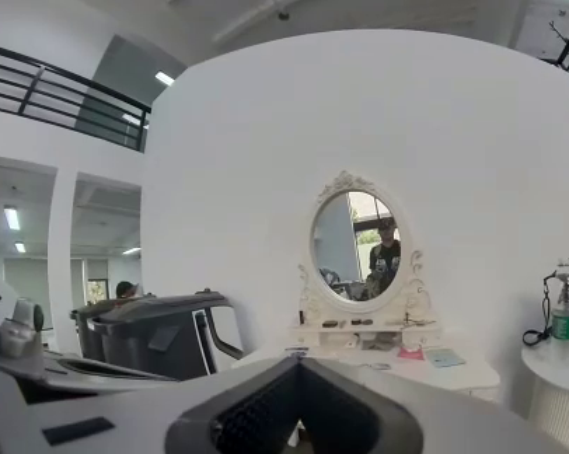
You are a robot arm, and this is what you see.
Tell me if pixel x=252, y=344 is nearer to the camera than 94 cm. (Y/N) N
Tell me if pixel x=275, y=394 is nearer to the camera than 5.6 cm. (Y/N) N
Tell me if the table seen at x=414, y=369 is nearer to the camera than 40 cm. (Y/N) N
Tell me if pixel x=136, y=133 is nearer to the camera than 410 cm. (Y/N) Y
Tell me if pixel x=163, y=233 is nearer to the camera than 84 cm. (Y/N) N
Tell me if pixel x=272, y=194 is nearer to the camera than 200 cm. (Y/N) Y
